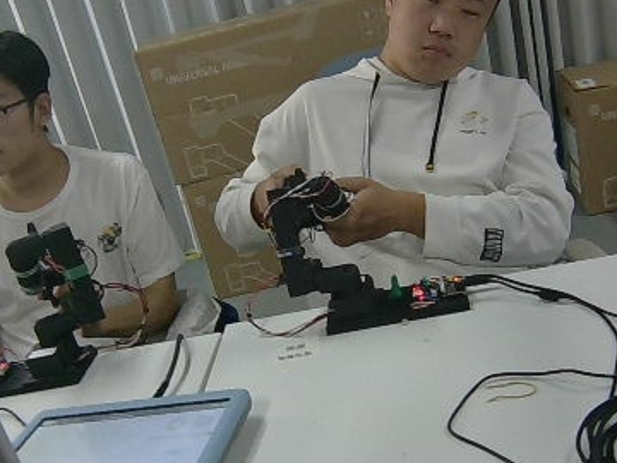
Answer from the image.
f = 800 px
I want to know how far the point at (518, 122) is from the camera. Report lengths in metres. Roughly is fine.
1.41 metres
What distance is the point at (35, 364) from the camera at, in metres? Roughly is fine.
1.13 metres
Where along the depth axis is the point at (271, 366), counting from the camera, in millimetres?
1035 millimetres
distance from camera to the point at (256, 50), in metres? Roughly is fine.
2.77 metres
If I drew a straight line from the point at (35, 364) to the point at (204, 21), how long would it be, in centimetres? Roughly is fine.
227 centimetres
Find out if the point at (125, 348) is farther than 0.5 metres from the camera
Yes
